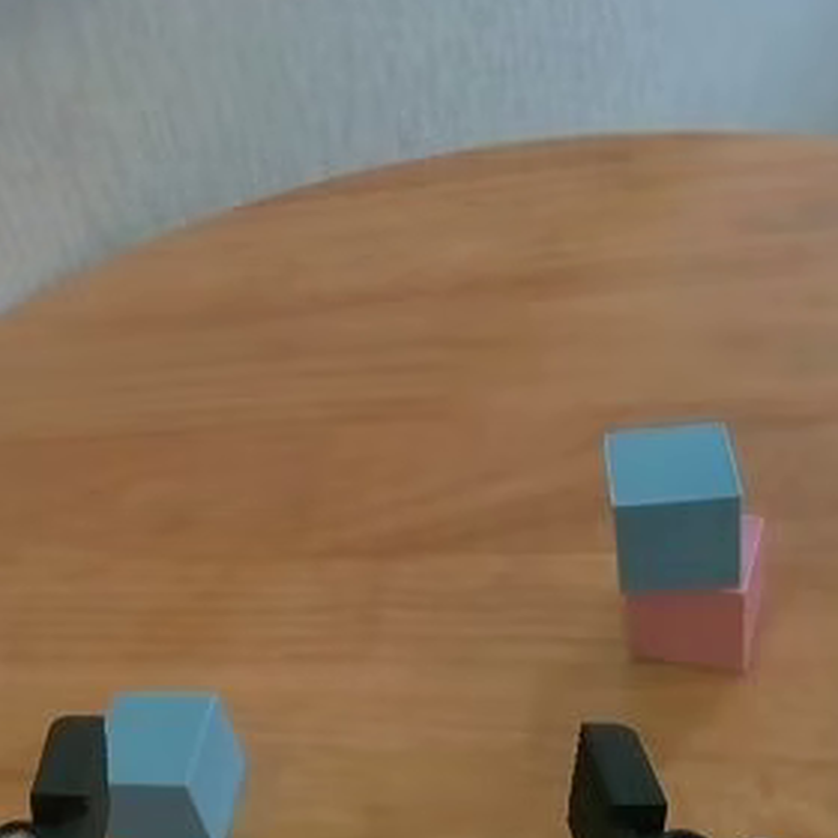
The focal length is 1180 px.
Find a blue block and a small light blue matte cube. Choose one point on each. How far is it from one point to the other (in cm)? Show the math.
Blue block: pixel (671, 474), depth ≈ 28.9 cm
Small light blue matte cube: pixel (178, 767), depth ≈ 29.1 cm
Offset in the image plane ≈ 14.2 cm
Depth offset = 29.1 - 28.9 = 0.2 cm
Straight-line distance = sqrt(offset in the image plane^2 + depth offset^2) = sqrt(14.2^2 + 0.2^2) = 14.2 cm
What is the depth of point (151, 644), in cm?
37.5
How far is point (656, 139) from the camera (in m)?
0.57
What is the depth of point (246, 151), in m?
0.69
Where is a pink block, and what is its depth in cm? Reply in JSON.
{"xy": [689, 627], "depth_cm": 30.5}
